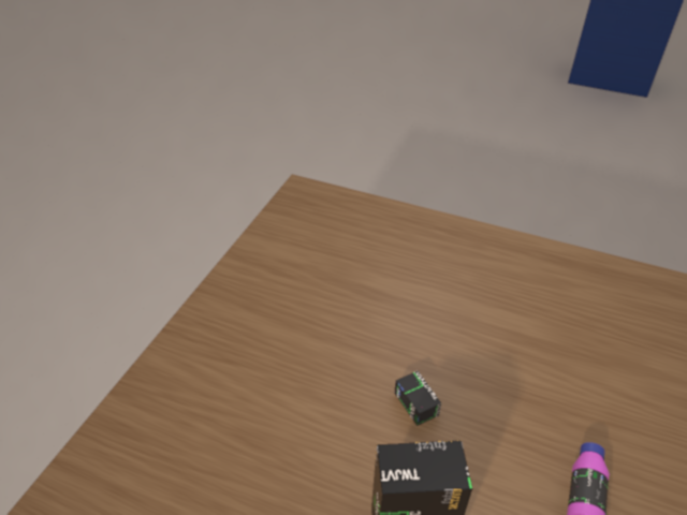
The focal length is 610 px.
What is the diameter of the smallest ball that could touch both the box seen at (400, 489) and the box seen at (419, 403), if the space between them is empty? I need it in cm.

11.3

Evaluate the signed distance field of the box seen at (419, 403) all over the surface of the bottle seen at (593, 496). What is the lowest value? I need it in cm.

18.3

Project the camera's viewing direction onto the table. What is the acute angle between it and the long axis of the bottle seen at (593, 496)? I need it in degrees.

21

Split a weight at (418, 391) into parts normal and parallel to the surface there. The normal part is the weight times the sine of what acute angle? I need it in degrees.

90

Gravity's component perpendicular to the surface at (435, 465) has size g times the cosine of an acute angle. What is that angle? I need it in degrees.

0

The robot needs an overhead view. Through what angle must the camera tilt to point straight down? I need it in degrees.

48

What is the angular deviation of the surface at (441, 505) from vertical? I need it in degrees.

0

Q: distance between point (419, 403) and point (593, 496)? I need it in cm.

24.0

